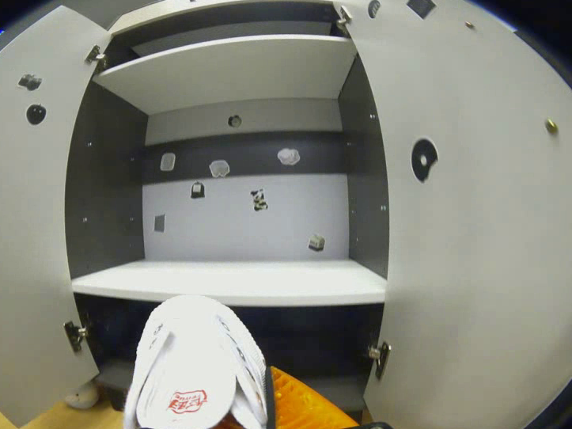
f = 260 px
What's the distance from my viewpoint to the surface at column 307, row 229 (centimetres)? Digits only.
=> 57.1
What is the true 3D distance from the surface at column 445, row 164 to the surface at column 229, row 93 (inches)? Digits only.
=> 20.9
